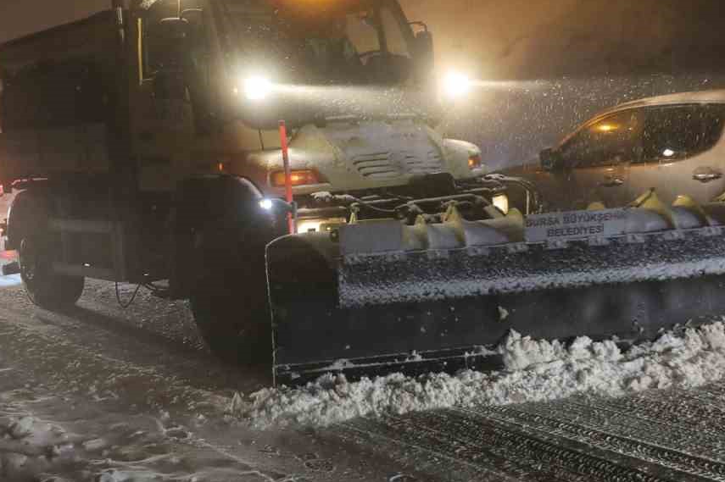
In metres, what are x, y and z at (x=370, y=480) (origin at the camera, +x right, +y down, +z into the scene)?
(0.04, 1.10, 4.33)

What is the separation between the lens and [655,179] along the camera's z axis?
7758 mm

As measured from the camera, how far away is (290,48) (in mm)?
7000

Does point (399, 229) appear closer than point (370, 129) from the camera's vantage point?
Yes

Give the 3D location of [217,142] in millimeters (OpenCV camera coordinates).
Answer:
(-1016, -695, 6626)

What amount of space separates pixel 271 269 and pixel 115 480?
157cm

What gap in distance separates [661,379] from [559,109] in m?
24.7

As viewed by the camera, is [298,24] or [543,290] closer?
[543,290]

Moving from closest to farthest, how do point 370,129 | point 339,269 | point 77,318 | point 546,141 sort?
point 339,269, point 370,129, point 77,318, point 546,141

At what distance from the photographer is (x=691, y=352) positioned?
5.58 m

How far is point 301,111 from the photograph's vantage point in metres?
6.70

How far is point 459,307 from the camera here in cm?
548

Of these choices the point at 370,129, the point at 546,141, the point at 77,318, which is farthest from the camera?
the point at 546,141

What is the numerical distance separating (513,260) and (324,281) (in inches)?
43.6

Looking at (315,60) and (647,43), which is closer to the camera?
(315,60)

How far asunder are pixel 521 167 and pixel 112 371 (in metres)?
4.68

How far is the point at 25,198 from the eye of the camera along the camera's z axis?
9936 millimetres

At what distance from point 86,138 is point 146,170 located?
3.48 feet

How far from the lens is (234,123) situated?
6.53 meters

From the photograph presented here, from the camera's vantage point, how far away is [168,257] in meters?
7.22

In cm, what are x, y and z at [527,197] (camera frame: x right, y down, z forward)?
(128, -34, 714)

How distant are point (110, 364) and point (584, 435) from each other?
3.80 m

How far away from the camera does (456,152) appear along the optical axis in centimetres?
710
